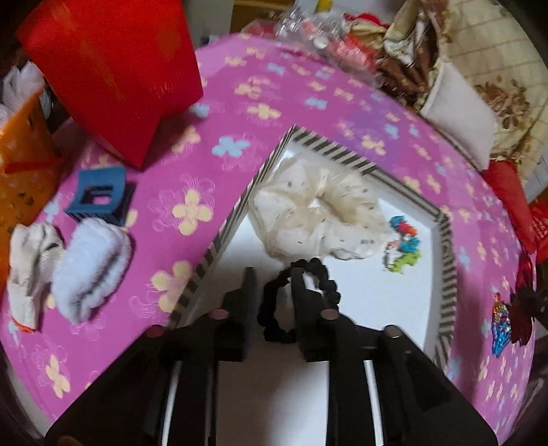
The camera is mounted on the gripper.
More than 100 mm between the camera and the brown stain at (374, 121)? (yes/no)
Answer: not in frame
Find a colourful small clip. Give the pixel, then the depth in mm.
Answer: (404, 246), 192 mm
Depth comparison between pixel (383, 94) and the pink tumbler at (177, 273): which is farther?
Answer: no pink tumbler in view
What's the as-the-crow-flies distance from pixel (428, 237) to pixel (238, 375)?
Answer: 265 mm
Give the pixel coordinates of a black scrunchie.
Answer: (267, 309)
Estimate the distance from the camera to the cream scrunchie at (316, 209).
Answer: 164 mm
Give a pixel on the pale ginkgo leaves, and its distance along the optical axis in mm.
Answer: no pale ginkgo leaves in this image
